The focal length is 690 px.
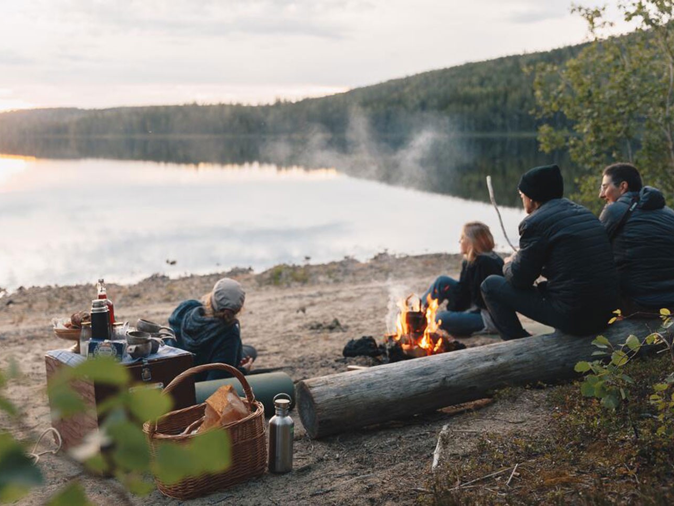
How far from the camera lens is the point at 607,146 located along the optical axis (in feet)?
42.7

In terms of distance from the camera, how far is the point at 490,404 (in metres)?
5.40

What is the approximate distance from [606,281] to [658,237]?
32.9 inches

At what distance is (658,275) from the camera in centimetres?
623

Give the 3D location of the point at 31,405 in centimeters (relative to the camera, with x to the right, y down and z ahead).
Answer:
(-51, 25, 114)

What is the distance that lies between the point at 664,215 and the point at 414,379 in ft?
9.58

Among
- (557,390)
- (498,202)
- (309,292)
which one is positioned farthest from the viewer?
(498,202)

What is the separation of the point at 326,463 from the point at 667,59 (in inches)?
431

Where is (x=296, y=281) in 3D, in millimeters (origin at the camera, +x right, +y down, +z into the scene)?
(-891, 627, 15017)

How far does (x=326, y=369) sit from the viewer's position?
7.21 m

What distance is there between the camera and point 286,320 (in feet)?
33.2

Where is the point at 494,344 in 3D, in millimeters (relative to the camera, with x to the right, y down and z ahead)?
(1316, 762, 5752)

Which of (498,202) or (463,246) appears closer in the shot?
(463,246)

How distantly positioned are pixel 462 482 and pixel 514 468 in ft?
1.08

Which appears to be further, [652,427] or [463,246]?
[463,246]

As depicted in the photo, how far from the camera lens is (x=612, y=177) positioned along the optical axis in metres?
6.64

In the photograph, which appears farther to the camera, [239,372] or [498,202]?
[498,202]

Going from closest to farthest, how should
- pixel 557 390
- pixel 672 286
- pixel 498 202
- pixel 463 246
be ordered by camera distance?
pixel 557 390, pixel 672 286, pixel 463 246, pixel 498 202

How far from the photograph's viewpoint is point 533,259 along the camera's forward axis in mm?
5962

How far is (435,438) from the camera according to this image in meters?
4.88

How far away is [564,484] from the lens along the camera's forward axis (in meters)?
3.79

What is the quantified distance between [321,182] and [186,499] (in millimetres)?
44418

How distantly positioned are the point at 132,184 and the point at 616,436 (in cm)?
4556
